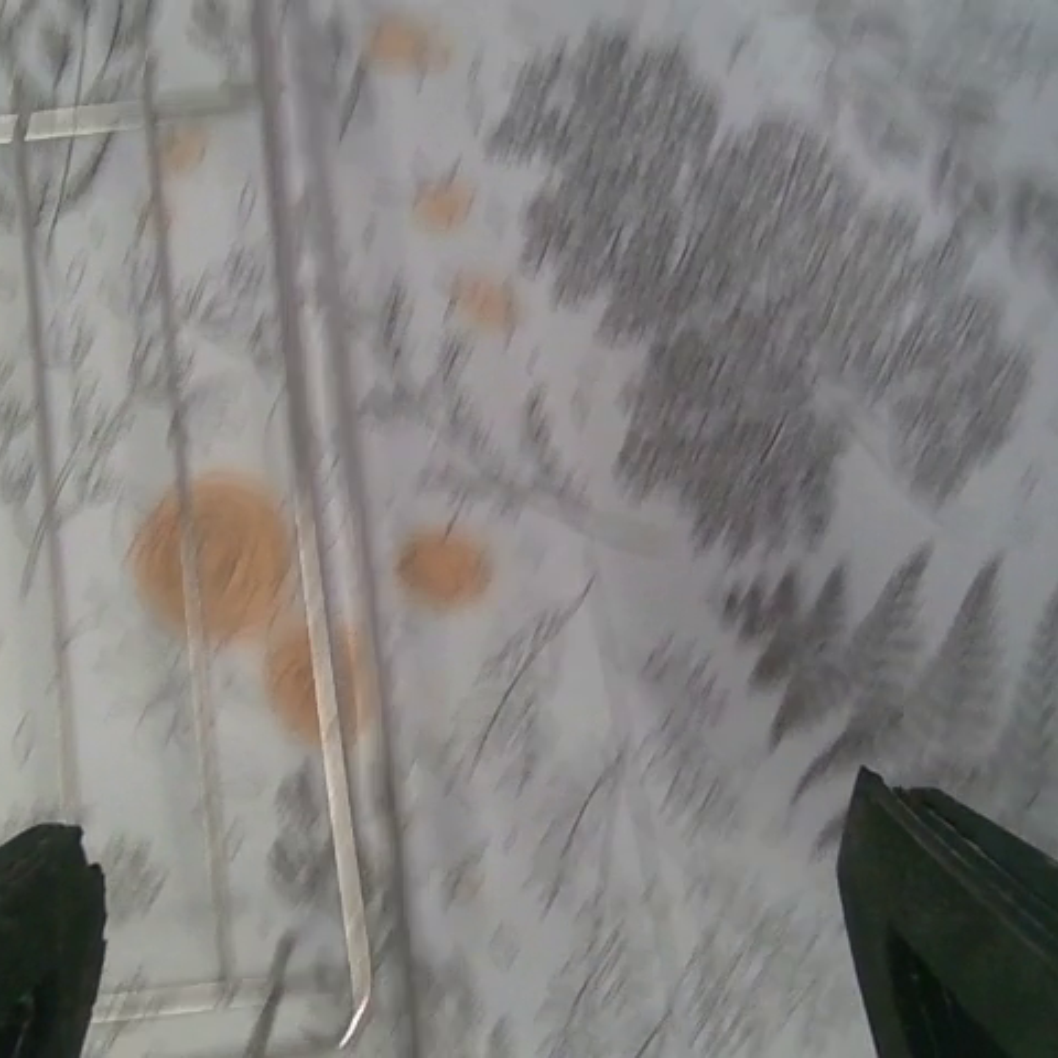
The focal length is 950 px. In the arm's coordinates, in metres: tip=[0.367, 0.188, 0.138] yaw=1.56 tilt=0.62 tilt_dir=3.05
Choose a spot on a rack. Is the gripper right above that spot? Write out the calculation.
Rack: pixel (241, 990)
Spot straight below the gripper: (447, 776)
Error right in the picture ~ -0.048 m
Error up in the picture ~ -0.048 m
Picture right, in the arm's axes = (cos(yaw), sin(yaw)) = (cos(1.56), sin(1.56)) = (0.011, 1.000)
Picture up, in the arm's axes = (-sin(yaw), cos(yaw)) = (-1.000, 0.011)
Move = error right * picture right + error up * picture up = -0.048 * (0.011, 1.000) + (-0.048) * (-1.000, 0.011) = (0.047, -0.049) m
Goal = tip + move = (0.367, 0.188) + (0.047, -0.049) = (0.414, 0.139) m
Length of the move = sqrt(0.047**2 + (-0.049)**2) = 0.068 m
Lined up (within 0.02 m)? 0.068 >= 0.02, so no
